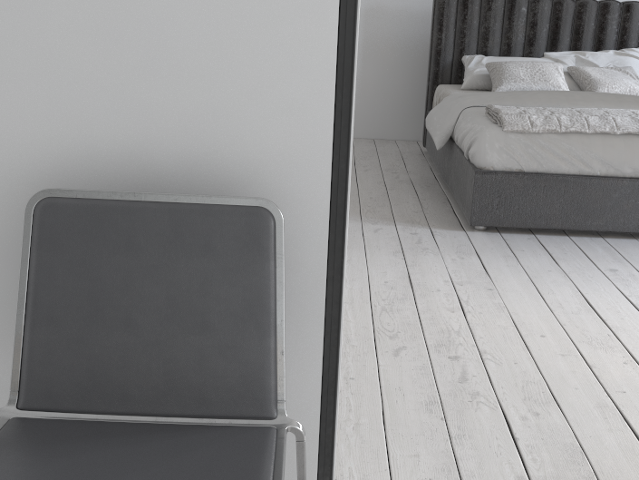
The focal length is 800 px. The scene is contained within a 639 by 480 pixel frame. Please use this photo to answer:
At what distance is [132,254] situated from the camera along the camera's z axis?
1.32 meters

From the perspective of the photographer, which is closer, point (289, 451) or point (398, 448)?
point (289, 451)

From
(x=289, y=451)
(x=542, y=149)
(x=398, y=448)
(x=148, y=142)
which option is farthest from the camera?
(x=542, y=149)

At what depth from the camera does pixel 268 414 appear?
1336 millimetres

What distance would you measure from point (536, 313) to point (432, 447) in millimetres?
1086

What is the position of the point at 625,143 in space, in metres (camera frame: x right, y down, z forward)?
(1.49, -0.47, 3.85)

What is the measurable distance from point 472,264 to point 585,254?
623 millimetres

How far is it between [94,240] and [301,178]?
0.36m

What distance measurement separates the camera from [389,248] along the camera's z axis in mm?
3701

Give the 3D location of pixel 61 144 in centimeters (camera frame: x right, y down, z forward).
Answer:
(-45, -17, 141)

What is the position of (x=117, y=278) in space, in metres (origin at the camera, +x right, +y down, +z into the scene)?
(-0.33, 0.06, 1.33)

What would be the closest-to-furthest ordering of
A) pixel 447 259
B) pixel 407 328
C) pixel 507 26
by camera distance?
pixel 407 328 < pixel 447 259 < pixel 507 26

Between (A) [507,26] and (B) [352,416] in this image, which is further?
(A) [507,26]

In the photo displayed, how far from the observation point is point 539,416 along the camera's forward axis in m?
2.27

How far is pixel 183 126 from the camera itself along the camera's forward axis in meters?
1.40

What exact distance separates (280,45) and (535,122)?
276cm

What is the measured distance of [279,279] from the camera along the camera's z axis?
133 centimetres

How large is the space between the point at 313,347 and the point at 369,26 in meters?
5.02

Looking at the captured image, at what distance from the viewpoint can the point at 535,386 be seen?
8.01ft

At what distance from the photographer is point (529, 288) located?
3.26 m

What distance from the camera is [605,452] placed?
210cm

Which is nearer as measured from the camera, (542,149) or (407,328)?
(407,328)

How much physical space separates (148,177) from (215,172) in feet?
0.39
